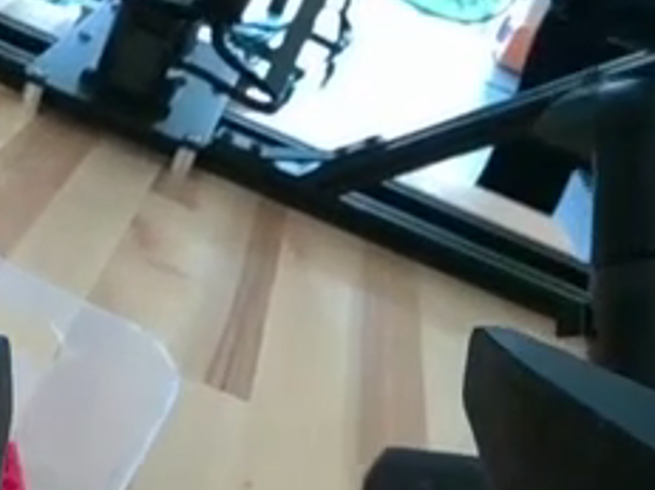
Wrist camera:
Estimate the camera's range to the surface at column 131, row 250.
approx. 48.8 centimeters
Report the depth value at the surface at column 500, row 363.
approx. 10.3 centimeters
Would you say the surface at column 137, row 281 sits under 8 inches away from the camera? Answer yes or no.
no
